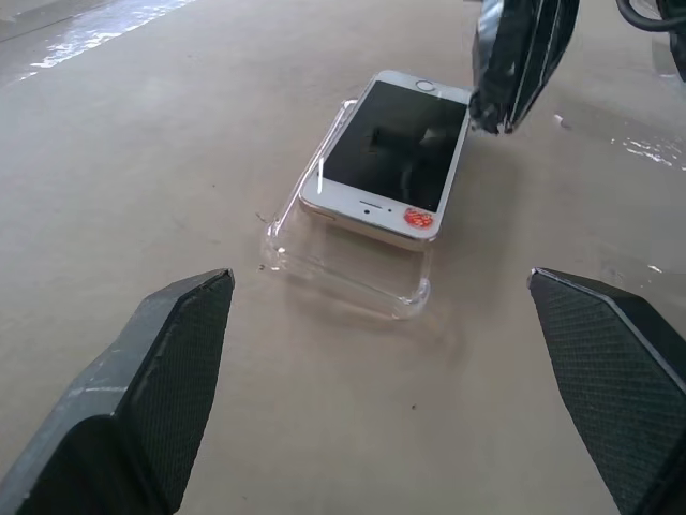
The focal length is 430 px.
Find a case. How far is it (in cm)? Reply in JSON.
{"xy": [379, 278], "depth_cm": 16.5}
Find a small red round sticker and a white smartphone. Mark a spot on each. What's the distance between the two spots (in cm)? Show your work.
Small red round sticker: pixel (418, 219), depth ≈ 16.1 cm
White smartphone: pixel (382, 181), depth ≈ 17.3 cm
Offset across the image ≈ 2.1 cm
Depth offset = 17.3 − 16.1 = 1.2 cm
Distance = √(offset across the image² + depth offset²) = √(2.1² + 1.2²) = 2.4 cm
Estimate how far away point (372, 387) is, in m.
0.135
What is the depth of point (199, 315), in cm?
8.0
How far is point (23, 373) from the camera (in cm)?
12.4
